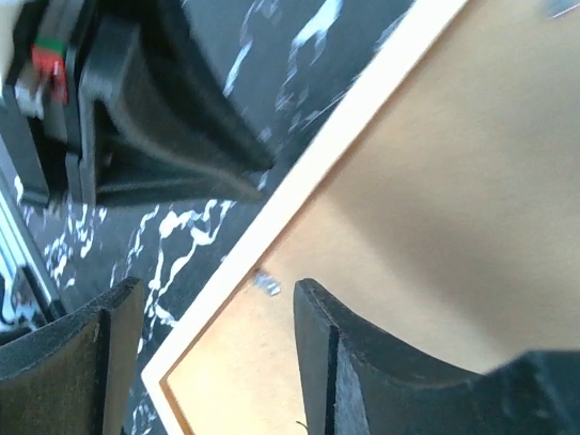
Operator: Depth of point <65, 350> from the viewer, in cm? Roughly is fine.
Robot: That's 8 cm.
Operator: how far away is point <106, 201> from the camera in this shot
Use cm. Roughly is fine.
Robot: Approximately 20 cm.
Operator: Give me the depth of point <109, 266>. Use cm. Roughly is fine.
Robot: Estimated at 36 cm.
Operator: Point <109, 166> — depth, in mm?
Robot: 182 mm.
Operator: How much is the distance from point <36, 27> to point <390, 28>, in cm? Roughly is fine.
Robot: The distance is about 14 cm.
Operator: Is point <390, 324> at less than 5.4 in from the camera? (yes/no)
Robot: no
